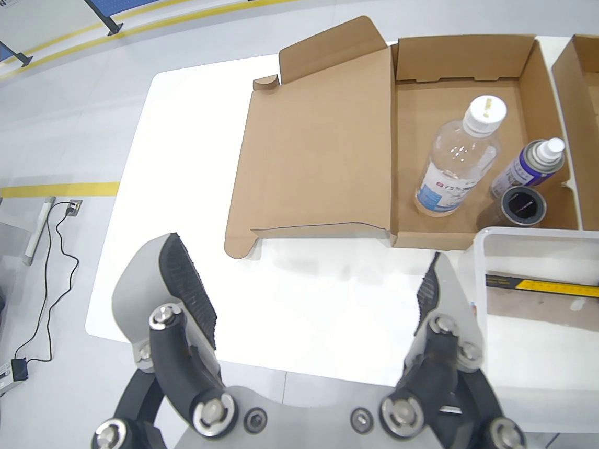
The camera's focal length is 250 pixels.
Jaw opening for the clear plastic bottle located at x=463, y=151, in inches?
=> 2.4
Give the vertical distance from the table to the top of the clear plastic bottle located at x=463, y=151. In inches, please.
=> 7.3
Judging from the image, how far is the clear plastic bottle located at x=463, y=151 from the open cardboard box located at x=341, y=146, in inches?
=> 7.3
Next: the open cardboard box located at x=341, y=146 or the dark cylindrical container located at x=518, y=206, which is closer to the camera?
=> dark cylindrical container
